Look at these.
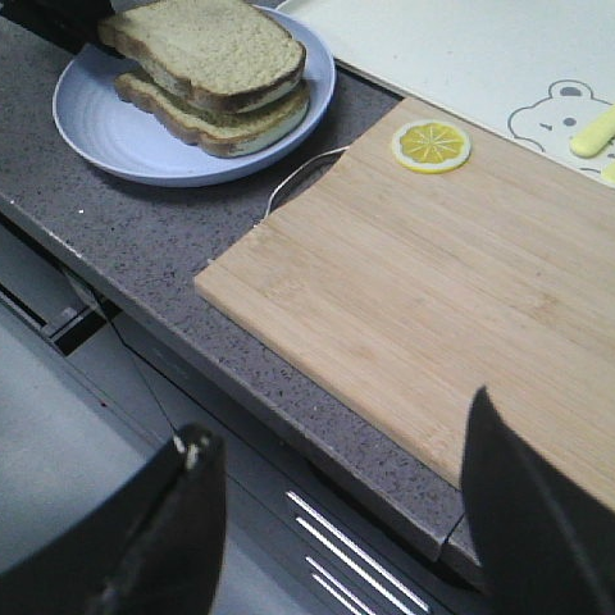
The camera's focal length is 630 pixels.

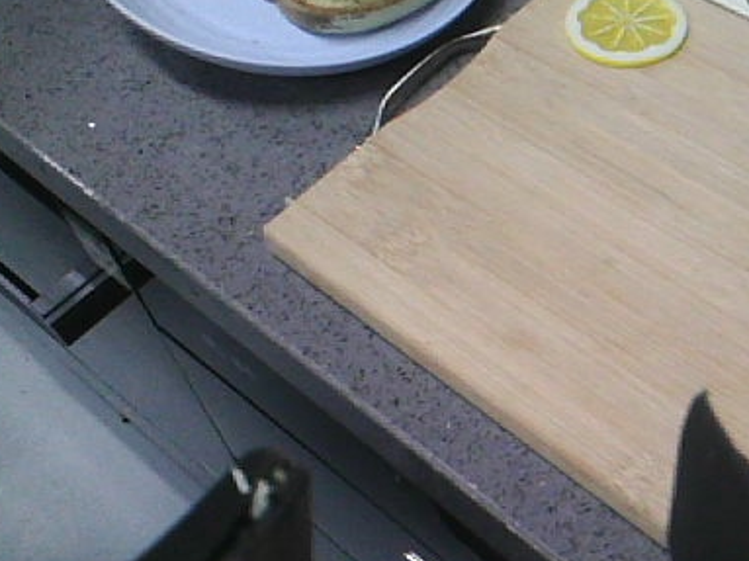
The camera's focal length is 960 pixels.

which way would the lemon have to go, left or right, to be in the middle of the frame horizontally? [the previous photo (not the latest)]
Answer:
Left
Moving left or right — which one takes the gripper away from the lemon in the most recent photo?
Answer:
Left
